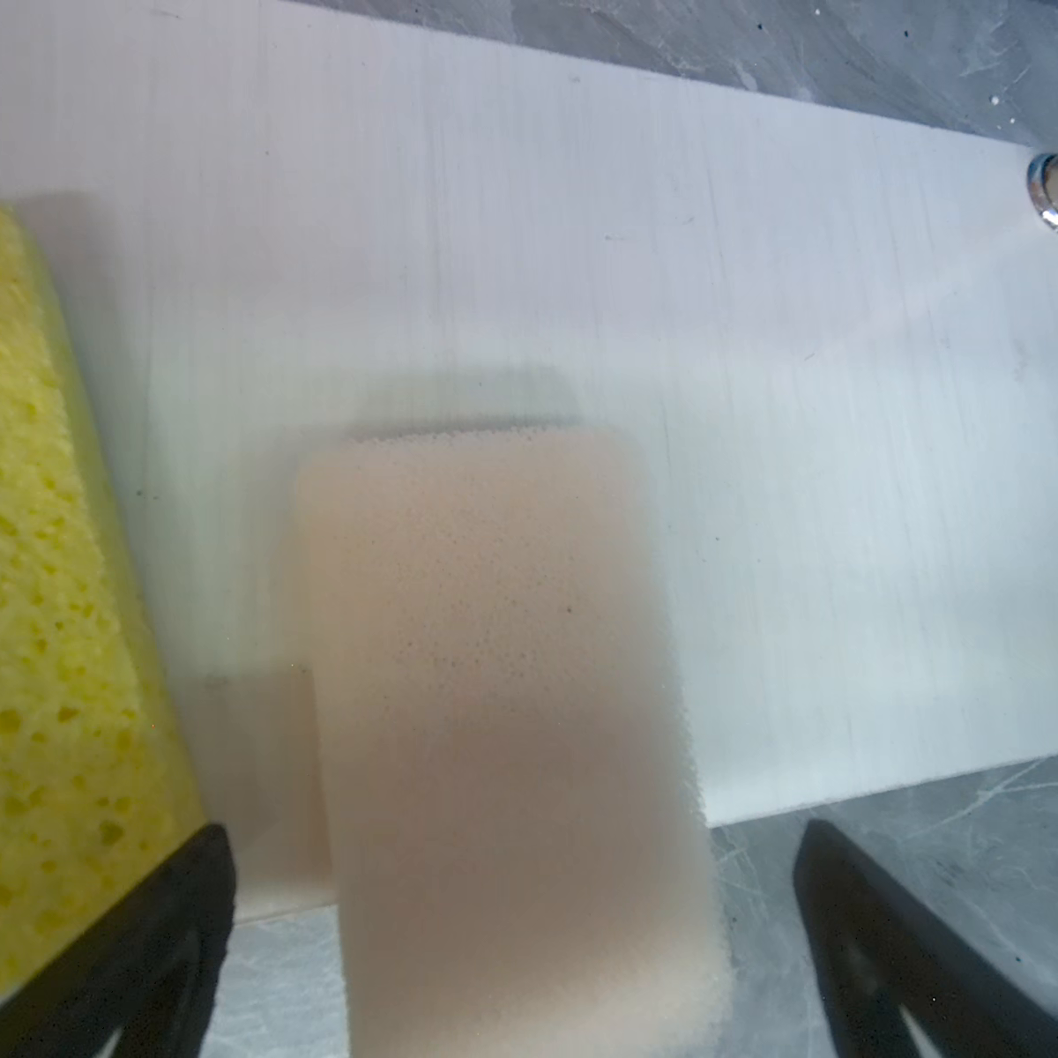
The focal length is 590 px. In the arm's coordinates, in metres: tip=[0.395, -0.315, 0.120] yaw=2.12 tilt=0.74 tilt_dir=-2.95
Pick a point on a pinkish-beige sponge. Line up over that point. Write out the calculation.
Pinkish-beige sponge: pixel (496, 659)
Spot straight below the gripper: (500, 836)
Offset right in the image ≈ -0.001 m
Offset up in the image ≈ 0.029 m
Image right, in the arm's axes = (cos(yaw), sin(yaw)) = (cos(2.12), sin(2.12)) = (-0.522, 0.853)
Image up, in the arm's axes = (-sin(yaw), cos(yaw)) = (-0.853, -0.522)
Move = offset right × image right + offset up × image up = -0.001 × (-0.522, 0.853) + 0.029 × (-0.853, -0.522) = (-0.024, -0.016) m
Target = tip + move = (0.395, -0.315) + (-0.024, -0.016) = (0.371, -0.331) m
Distance to move = √((-0.024)² + (-0.016)²) = 0.029 m
Already lined up (within 0.02 m)? 0.029 ≥ 0.02, so no
